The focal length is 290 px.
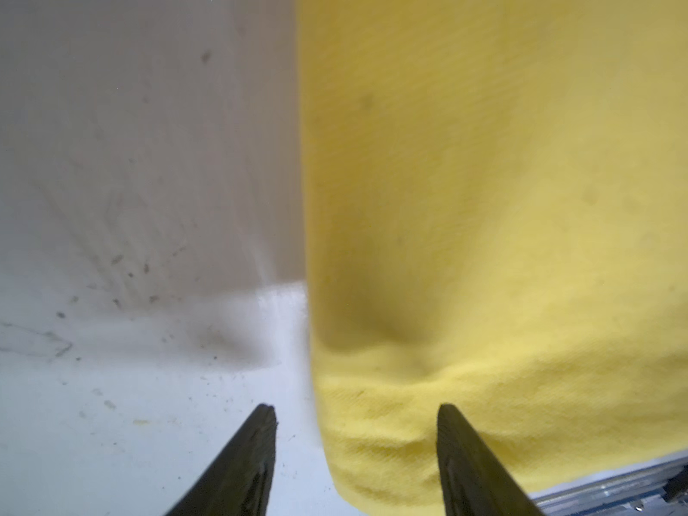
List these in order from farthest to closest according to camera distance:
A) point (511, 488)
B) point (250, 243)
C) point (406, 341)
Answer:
point (406, 341) > point (250, 243) > point (511, 488)

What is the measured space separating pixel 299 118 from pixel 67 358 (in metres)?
0.098

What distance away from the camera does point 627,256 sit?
79 mm

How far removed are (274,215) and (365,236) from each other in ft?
0.083

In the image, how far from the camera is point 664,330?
0.313 feet

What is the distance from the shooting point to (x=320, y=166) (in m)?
0.071

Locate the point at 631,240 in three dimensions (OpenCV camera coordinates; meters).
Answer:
(0.081, -0.005, 0.077)

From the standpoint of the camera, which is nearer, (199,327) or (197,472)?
(199,327)

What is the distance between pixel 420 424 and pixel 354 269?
8.4 centimetres

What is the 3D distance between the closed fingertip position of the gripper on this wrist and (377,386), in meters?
0.022

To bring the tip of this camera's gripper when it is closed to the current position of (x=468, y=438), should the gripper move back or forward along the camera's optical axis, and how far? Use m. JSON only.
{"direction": "back", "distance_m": 0.020}

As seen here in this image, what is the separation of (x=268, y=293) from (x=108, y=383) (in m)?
0.064

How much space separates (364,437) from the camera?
0.129 metres

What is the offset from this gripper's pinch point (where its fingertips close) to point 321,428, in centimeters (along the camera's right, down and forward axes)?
(-1.3, 1.9, 3.3)

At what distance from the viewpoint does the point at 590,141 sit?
0.065 metres

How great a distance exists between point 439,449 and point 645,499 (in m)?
0.401

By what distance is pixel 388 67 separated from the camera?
61 mm

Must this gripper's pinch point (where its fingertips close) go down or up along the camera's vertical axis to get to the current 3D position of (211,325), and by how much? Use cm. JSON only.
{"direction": "up", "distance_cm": 3.1}

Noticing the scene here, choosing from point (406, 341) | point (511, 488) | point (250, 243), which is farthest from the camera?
point (406, 341)

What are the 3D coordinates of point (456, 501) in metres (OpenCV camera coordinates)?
(0.031, 0.062, 0.078)

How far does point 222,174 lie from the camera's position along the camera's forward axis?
0.069 meters

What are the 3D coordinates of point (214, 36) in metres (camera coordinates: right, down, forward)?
(-0.025, -0.039, 0.056)

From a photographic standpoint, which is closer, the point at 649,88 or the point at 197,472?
the point at 649,88

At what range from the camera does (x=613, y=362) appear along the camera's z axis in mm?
102

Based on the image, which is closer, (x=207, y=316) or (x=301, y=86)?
(x=301, y=86)

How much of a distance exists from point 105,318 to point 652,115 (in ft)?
0.493

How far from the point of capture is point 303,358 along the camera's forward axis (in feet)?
0.352
